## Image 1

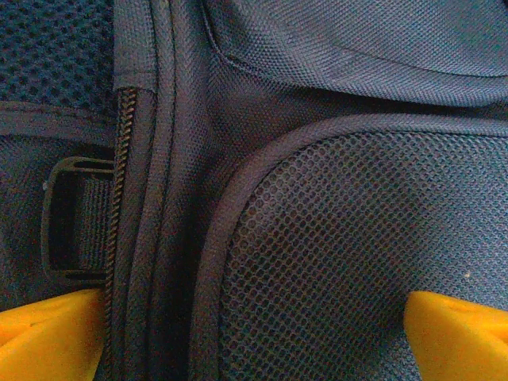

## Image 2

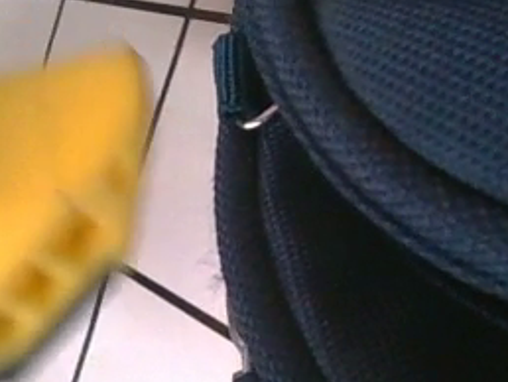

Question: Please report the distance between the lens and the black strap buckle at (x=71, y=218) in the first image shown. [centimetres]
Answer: approx. 9.6 centimeters

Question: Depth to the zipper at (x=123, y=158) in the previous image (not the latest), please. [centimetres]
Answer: approx. 8.5 centimeters

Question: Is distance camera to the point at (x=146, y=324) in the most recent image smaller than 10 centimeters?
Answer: nope

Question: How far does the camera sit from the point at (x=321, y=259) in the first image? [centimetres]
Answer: approx. 9.2 centimeters

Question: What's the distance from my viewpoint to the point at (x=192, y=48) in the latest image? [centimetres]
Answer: approx. 29.6 centimeters

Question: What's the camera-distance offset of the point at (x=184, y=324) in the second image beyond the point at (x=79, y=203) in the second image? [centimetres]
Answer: approx. 14.3 centimeters

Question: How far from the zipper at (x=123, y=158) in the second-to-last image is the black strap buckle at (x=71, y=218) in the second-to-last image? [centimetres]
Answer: approx. 2.9 centimeters

